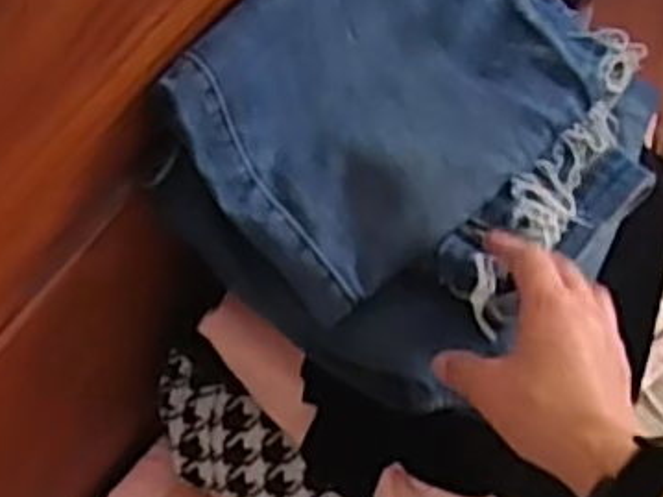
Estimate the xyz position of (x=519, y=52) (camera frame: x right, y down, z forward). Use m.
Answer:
(0.119, -0.124, 0.688)

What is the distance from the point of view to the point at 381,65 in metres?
0.709

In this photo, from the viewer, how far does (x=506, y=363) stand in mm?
508

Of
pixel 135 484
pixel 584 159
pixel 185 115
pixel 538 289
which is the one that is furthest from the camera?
pixel 135 484

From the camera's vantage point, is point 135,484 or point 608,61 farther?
point 135,484

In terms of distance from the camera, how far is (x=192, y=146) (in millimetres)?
634

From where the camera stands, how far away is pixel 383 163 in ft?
2.185

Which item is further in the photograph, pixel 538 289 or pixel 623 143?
pixel 623 143

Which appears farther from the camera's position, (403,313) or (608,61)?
(608,61)

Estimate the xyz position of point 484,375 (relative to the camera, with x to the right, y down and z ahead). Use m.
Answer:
(0.072, 0.060, 0.518)

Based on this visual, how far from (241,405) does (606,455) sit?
38.3 cm

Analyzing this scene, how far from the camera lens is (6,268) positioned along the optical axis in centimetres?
63.0

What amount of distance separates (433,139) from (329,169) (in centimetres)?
6.6

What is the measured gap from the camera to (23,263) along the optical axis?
649mm

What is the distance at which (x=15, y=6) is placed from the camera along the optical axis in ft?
1.639

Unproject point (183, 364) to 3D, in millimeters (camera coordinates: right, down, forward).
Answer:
(-108, 84, 800)

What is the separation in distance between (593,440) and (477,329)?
18.0 centimetres

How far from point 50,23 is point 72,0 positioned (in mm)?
16

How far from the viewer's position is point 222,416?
798mm

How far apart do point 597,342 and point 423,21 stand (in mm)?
281

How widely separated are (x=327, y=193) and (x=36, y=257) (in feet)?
0.589

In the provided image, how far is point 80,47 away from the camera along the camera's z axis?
55.2cm

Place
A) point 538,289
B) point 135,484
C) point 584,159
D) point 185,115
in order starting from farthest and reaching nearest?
1. point 135,484
2. point 584,159
3. point 185,115
4. point 538,289
